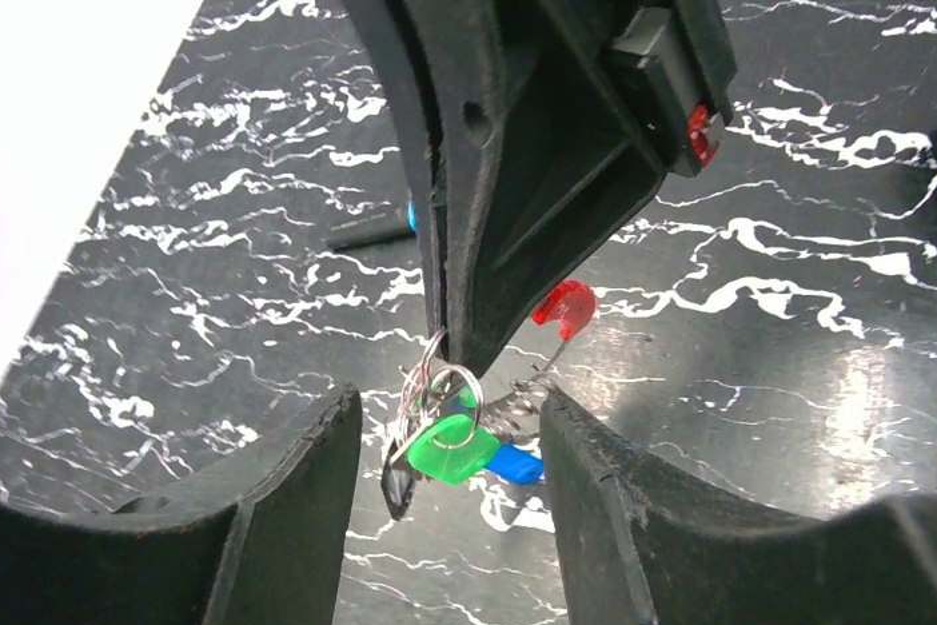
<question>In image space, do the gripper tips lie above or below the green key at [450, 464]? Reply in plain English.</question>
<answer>In the shot, the gripper tips are above the green key at [450, 464].</answer>
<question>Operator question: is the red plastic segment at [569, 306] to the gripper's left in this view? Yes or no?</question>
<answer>No.</answer>
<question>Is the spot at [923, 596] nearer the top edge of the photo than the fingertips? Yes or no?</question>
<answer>No.</answer>
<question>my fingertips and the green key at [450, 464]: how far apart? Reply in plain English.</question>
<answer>Straight-line range from the fingertips to the green key at [450, 464]: 30 millimeters.</answer>
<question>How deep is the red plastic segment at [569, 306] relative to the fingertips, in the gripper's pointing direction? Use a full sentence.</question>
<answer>The approach depth from the fingertips to the red plastic segment at [569, 306] is about 66 millimeters.</answer>
